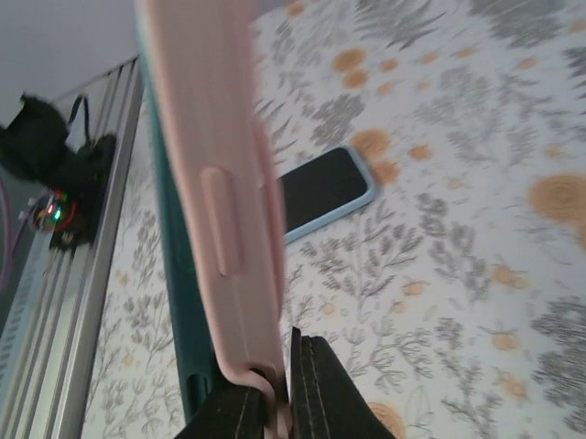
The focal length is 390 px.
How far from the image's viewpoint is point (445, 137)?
36.8 centimetres

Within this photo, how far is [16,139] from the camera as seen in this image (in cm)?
42.5

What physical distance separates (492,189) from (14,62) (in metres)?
0.822

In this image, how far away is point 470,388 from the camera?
0.841 ft

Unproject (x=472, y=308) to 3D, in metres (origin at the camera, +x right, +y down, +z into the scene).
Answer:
(0.126, 0.063, 0.281)

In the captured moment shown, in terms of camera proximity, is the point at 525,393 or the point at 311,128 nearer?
the point at 525,393

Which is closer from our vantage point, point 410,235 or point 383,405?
point 383,405

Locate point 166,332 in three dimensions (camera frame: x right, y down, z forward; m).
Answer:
(-0.122, 0.108, 0.369)

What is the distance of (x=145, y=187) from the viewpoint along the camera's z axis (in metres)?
0.504

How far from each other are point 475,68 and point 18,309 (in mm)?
588

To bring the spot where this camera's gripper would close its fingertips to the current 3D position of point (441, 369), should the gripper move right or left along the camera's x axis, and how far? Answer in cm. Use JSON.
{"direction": "right", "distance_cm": 10.2}

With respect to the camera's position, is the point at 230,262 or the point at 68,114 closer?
the point at 230,262

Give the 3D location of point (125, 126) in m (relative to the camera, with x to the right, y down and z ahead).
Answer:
(-0.260, -0.144, 0.598)

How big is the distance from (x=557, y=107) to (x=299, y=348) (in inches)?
14.19

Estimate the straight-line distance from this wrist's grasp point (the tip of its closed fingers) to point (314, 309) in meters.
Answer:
0.235

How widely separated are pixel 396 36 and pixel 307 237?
0.279 m

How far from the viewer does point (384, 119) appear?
40.9cm

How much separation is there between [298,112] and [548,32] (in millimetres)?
259

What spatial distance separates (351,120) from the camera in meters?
0.426

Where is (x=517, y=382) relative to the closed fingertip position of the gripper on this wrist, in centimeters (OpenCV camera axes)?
(14.3, 6.7, 15.4)

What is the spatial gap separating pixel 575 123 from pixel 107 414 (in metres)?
0.473

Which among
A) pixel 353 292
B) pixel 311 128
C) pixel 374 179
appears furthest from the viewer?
pixel 311 128

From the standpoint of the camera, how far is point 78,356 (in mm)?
393

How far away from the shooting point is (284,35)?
0.568m

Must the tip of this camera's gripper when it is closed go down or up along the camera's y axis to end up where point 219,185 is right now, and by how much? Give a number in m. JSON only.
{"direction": "up", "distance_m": 0.040}

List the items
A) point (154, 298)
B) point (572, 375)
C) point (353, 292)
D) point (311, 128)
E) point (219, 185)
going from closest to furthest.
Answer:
point (219, 185) < point (572, 375) < point (353, 292) < point (154, 298) < point (311, 128)

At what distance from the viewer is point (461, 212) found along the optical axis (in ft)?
1.061
